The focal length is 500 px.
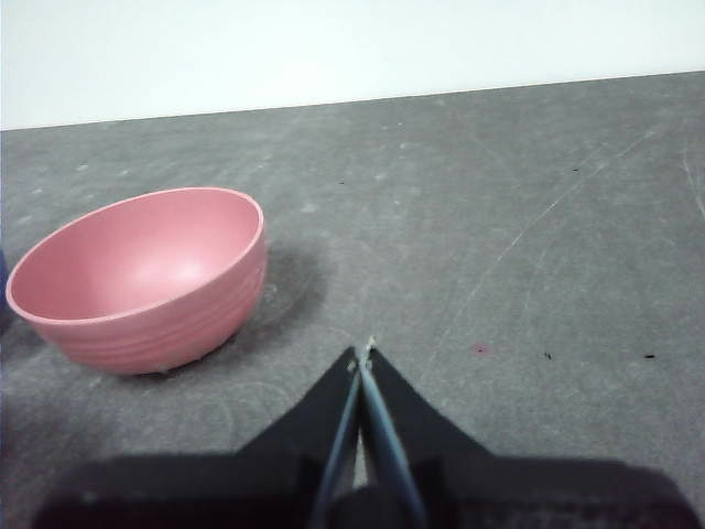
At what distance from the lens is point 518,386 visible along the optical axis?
27.0cm

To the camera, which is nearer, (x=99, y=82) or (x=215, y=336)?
(x=215, y=336)

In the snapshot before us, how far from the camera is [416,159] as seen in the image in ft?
1.784

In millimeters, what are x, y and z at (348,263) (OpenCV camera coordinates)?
(-10, 1, 390)

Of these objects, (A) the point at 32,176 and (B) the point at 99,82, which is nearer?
(A) the point at 32,176

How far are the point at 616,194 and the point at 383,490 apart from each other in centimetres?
41.9

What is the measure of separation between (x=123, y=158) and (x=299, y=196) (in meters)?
0.316

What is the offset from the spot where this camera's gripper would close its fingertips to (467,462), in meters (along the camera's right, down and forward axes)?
(0.012, -0.003, -0.076)

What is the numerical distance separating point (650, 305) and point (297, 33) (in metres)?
0.616

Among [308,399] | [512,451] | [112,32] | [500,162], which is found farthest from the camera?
[112,32]

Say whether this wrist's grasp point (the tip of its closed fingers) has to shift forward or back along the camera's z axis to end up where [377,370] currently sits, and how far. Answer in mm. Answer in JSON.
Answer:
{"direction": "back", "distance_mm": 21}

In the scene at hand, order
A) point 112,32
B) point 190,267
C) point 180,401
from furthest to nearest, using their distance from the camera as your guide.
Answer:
point 112,32, point 190,267, point 180,401

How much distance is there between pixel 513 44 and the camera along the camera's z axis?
0.695m

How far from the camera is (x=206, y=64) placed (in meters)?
0.770

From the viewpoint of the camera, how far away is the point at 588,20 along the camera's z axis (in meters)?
0.666

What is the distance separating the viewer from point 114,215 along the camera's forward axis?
1.169ft

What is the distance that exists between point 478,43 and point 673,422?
601 millimetres

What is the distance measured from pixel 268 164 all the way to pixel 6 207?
0.998ft

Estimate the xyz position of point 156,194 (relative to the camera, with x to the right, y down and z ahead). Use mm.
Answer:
(-149, -50, 364)

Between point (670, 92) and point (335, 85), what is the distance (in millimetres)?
449

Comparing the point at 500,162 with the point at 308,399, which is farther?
the point at 500,162

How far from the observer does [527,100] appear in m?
0.657

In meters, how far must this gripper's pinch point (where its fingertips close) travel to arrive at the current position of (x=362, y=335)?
0.187

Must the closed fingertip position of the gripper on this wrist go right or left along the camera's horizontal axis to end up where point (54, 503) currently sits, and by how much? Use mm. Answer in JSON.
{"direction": "left", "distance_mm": 33}

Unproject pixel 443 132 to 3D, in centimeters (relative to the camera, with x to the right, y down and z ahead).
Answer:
(9.9, -15.8, 60.2)

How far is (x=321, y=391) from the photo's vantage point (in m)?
0.101

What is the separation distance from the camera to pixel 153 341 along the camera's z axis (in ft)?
0.864
